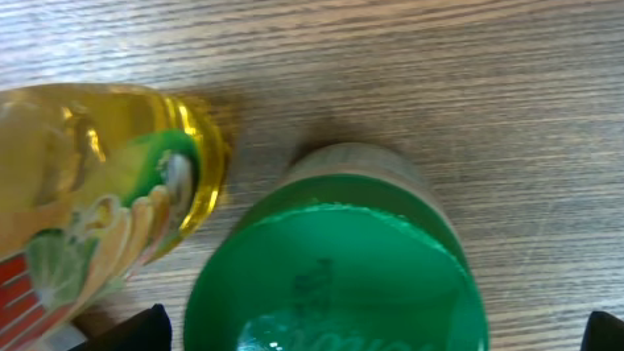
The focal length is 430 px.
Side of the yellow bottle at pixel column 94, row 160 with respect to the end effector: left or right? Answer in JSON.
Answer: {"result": "left"}
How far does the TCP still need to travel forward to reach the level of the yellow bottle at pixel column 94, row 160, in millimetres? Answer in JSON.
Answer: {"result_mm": 13}
